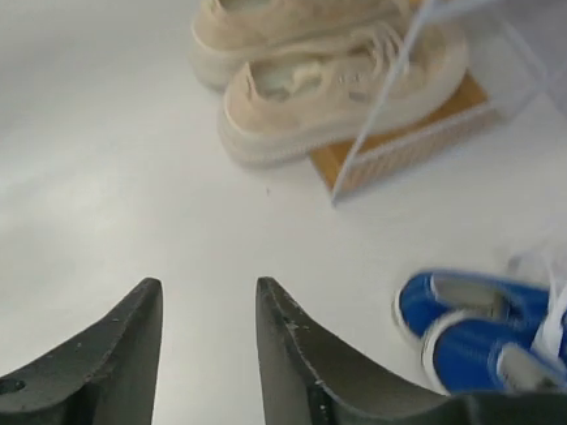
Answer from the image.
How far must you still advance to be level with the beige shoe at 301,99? 28.2 centimeters
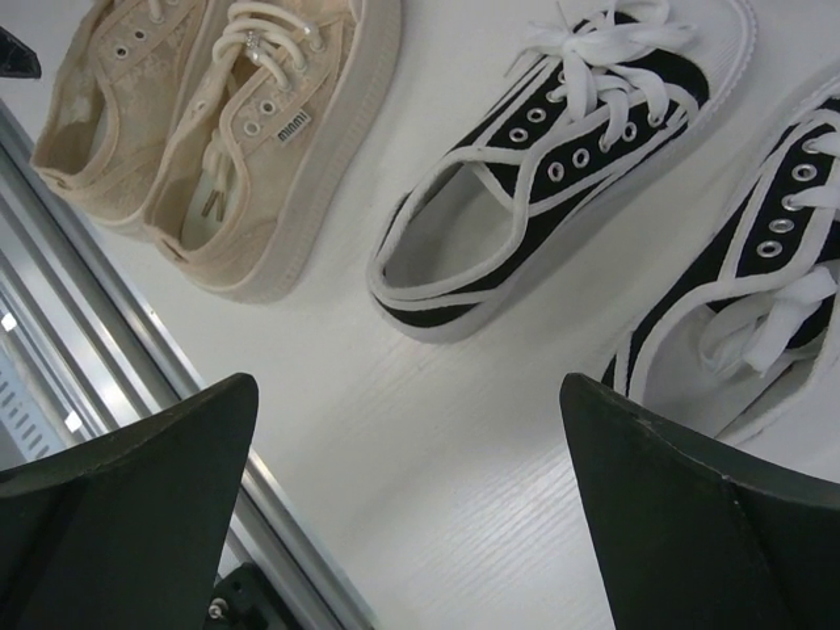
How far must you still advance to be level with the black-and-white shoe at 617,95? 15.3 centimeters
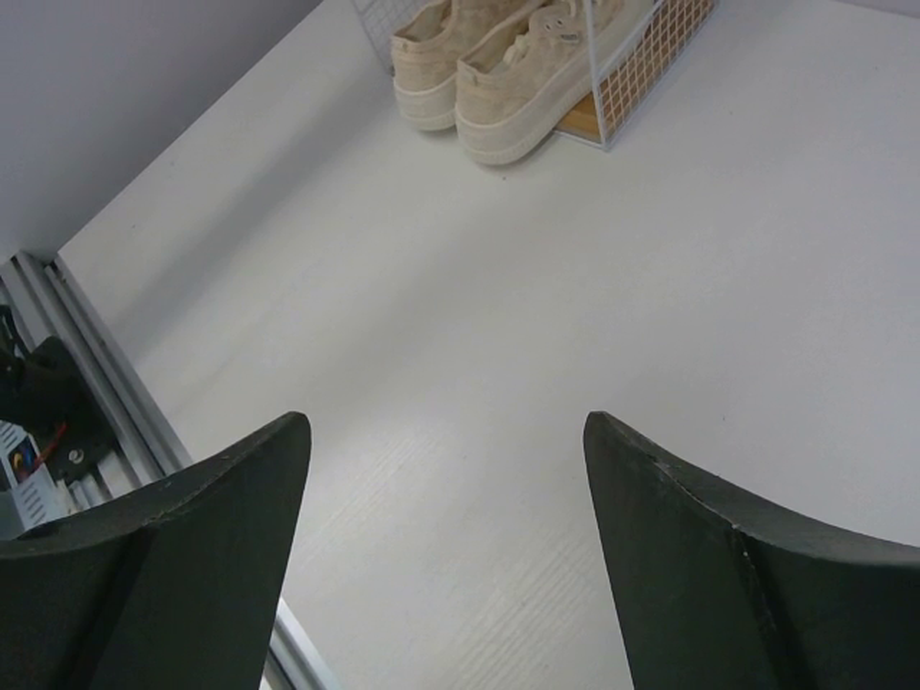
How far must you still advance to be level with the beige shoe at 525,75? 41.1 centimeters
